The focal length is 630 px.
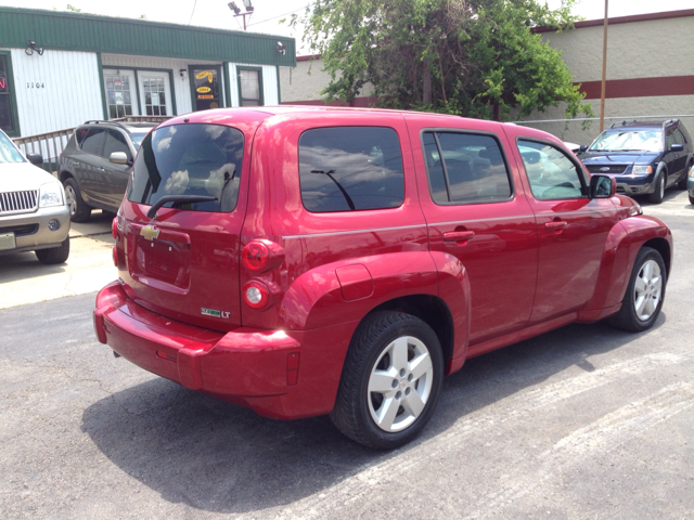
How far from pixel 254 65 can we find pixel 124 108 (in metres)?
4.49

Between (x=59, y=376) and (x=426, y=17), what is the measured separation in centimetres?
1850

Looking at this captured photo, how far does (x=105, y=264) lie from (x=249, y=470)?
592cm

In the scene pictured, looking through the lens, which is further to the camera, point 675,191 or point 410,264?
point 675,191

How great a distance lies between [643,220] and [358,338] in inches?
122

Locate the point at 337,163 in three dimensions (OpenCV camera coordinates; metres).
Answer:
(-0.05, -0.49, 3.22)

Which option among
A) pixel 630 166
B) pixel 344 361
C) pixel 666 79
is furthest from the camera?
pixel 666 79

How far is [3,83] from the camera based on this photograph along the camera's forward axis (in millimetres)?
15453

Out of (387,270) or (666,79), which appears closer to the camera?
(387,270)

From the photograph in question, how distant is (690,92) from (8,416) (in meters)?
21.7

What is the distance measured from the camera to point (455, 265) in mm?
3561

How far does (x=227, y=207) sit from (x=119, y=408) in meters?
1.70

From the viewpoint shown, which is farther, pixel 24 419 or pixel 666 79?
pixel 666 79

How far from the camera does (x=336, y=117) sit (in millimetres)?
3301

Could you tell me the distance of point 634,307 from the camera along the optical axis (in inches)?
203

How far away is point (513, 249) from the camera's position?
396cm

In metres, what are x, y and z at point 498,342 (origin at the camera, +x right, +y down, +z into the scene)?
(0.97, 0.53, 4.08)

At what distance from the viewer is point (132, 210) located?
3.69 meters

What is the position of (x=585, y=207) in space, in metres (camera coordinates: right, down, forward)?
(1.72, -0.38, 4.59)

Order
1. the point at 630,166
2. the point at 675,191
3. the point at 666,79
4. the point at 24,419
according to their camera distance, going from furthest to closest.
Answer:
1. the point at 666,79
2. the point at 675,191
3. the point at 630,166
4. the point at 24,419

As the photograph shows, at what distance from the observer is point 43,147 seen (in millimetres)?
15562

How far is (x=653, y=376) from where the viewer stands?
4.39 m

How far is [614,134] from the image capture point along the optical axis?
14.9m
